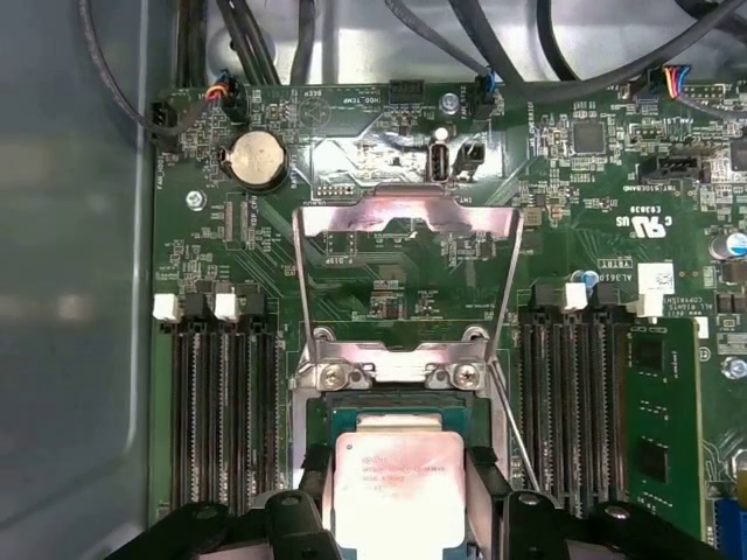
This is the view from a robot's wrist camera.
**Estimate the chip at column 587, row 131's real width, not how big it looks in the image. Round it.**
1cm

